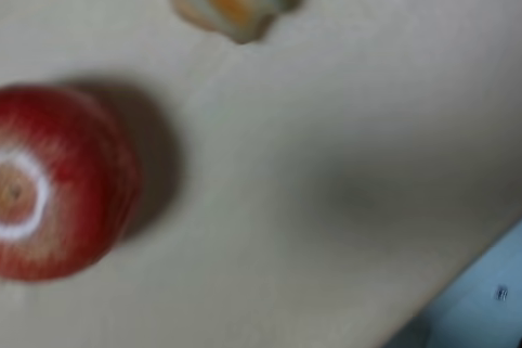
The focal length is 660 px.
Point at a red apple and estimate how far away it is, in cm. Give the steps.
Position in the image: (35, 169)
Edge pixels: (35, 86), (35, 280)
Apparent size = 280 - 86 = 194 px
Physical size: about 7.0 cm
Distance = focal length * physical size / apparent size = 660 * 7.0 / 194 = 23.8 cm
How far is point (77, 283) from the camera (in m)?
0.306
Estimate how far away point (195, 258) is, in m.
0.301
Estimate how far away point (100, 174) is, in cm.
23.4
